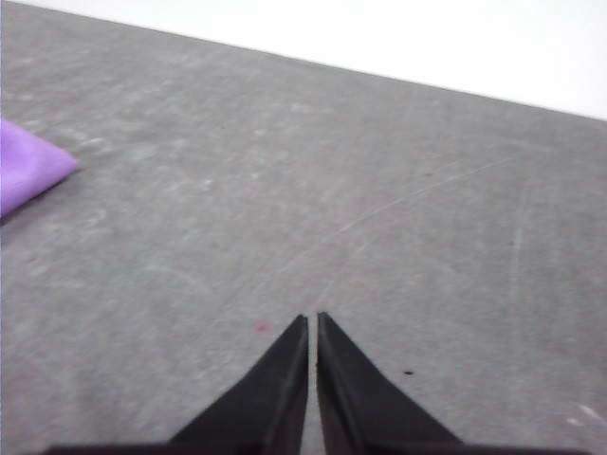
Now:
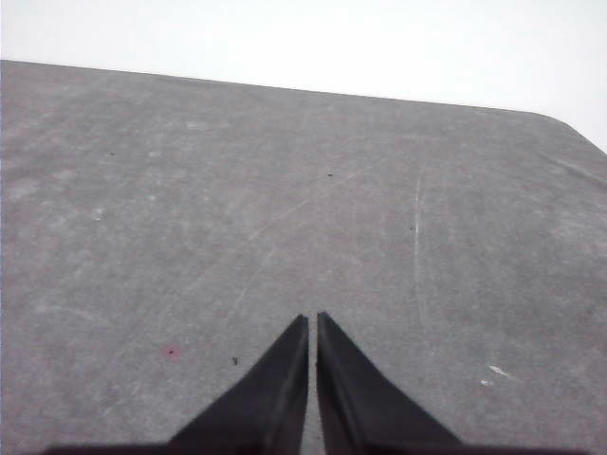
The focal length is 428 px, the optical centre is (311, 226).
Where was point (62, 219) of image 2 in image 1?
[174, 185]
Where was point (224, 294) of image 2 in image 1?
[313, 281]
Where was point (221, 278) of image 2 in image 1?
[312, 265]
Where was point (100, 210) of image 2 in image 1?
[208, 182]
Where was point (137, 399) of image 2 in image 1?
[229, 367]
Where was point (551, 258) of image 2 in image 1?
out of view
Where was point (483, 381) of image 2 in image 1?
[571, 420]
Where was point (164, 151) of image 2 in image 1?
[268, 130]
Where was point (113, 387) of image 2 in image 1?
[208, 351]
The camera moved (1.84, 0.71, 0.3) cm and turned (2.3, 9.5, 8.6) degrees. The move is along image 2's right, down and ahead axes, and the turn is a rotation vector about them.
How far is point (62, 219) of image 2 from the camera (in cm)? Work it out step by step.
In image 1: (174, 185)
Lens distortion: small
With the camera's turn undone = (174, 185) rotated by (-2.3, -9.5, -8.6) degrees = (87, 228)
Shift in x = 87 - 62 = 25 px
Pixels from centre = 87 - 311 = -224 px
Depth = (focal length * move right - pixels from centre * move ahead) / shift = (428 * 1.84 - (-224) * 0.3) / 25 = (787.52 - (-67.2)) / 25 = 854.72 / 25 = 34.2 cm
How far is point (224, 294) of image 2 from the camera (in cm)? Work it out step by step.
In image 1: (313, 281)
Lens distortion: small
With the camera's turn undone = (313, 281) rotated by (-2.3, -9.5, -8.6) degrees = (251, 304)
Shift in x = 251 - 224 = 27 px
Pixels from centre = 251 - 311 = -60 px
Depth = (focal length * move right - pixels from centre * move ahead) / shift = (428 * 1.84 - (-60) * 0.3) / 27 = (787.52 - (-18)) / 27 = 805.52 / 27 = 29.8 cm
